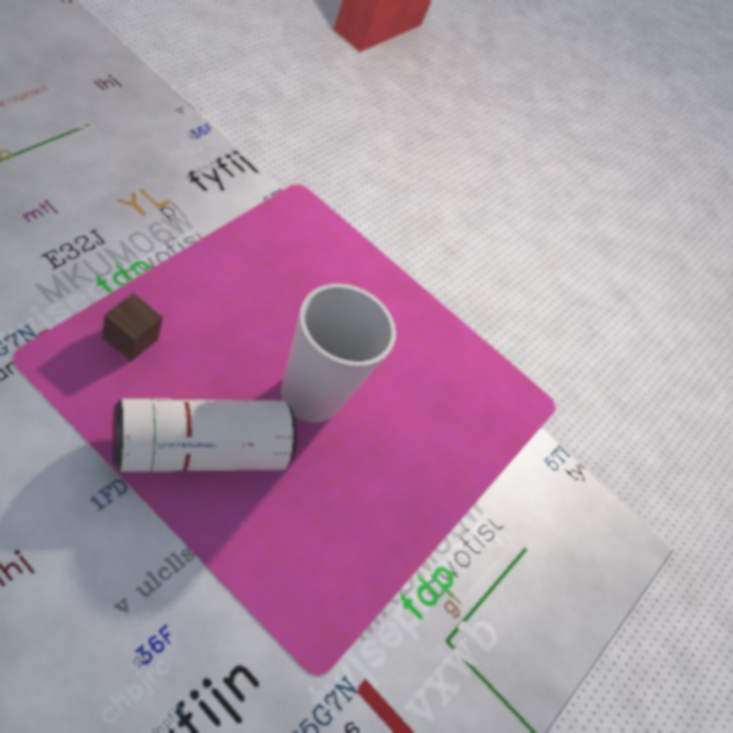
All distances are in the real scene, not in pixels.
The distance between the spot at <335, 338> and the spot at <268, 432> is 112 mm.
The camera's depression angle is 51 deg.
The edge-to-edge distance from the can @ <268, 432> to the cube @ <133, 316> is 55 mm.
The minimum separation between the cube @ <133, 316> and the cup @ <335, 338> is 107 mm.
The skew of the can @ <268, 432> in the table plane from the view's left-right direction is 11 deg.
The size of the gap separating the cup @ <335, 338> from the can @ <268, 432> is 15 mm.
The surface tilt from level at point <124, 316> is 1 deg.
